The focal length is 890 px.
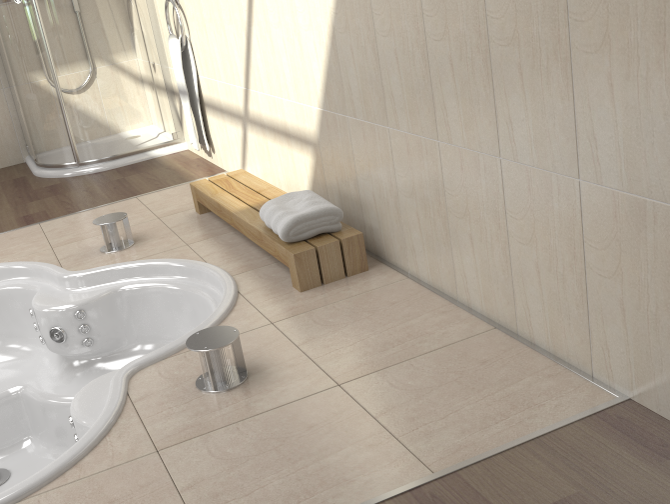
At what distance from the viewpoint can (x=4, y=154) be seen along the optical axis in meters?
5.80

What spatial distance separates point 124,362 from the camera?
3514mm

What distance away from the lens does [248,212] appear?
3.45m

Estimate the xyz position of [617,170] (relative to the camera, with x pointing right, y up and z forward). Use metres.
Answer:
(0.59, 0.17, 1.88)

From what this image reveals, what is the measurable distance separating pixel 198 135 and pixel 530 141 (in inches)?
124

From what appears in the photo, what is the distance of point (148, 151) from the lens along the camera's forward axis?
17.5 ft

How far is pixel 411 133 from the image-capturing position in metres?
2.67

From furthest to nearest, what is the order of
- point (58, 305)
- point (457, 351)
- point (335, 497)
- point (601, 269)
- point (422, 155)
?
point (58, 305)
point (422, 155)
point (457, 351)
point (601, 269)
point (335, 497)

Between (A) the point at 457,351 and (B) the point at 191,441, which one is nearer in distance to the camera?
(B) the point at 191,441

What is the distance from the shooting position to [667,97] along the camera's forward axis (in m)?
1.70

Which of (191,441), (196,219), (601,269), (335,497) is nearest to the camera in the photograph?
(335,497)

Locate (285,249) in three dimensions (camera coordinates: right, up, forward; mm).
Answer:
(-169, 8, 2989)

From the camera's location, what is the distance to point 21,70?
5127 millimetres

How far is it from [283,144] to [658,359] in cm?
215

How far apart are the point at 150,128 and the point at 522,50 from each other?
11.8 ft

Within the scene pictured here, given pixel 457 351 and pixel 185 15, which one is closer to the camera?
pixel 457 351

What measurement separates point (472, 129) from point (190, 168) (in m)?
2.82

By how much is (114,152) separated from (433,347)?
332 cm

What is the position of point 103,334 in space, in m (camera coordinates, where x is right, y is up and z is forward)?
(-0.91, -0.32, 3.44)

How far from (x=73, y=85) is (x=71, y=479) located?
3444 mm

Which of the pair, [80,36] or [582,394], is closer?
[582,394]

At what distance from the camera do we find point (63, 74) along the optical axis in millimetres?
5043

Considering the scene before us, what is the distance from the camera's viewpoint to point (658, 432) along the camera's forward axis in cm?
193
